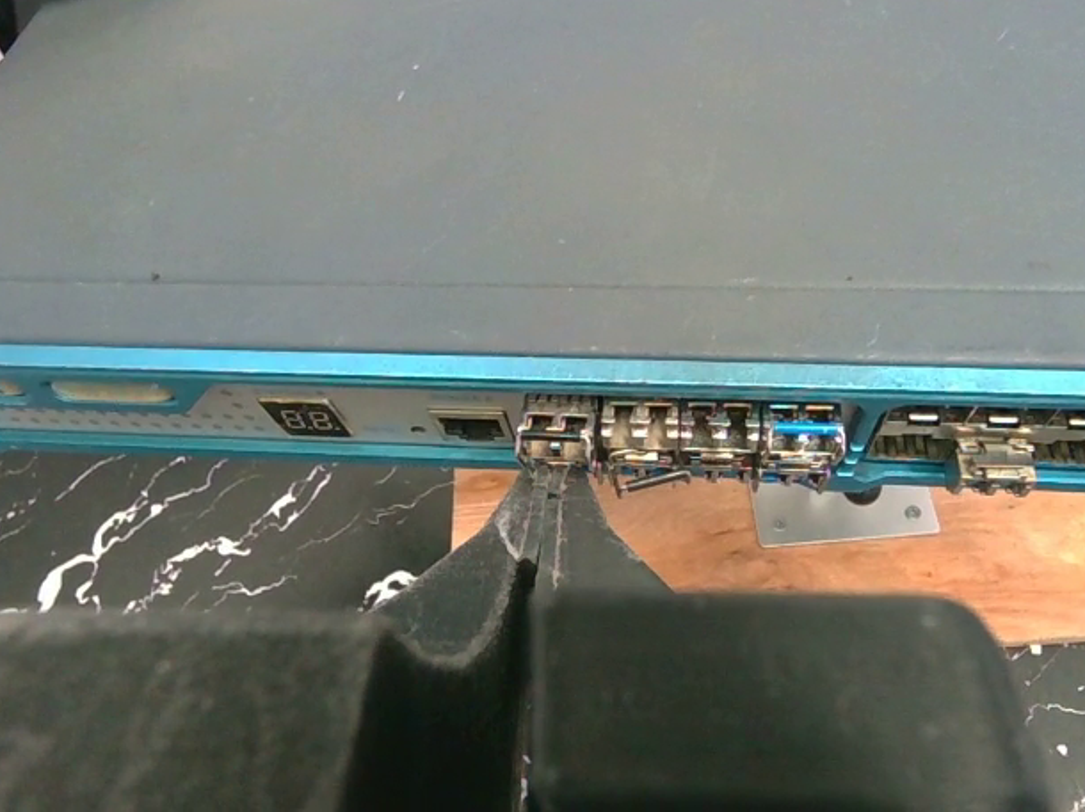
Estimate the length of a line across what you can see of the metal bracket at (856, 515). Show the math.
Actual size ≈ 9.9 cm
Opposite edges: (755, 515), (934, 515)
Apparent size = 934 - 755 = 179 px
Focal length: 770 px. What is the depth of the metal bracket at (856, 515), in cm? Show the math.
Distance = focal length × actual size / apparent size = 770 × 9.9 / 179 = 42.6 cm
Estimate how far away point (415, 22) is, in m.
0.192
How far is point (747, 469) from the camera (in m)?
0.148
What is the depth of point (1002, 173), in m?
0.148
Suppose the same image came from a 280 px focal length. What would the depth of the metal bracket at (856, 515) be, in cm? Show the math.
Distance = focal length × actual size / apparent size = 280 × 9.9 / 179 = 15.5 cm
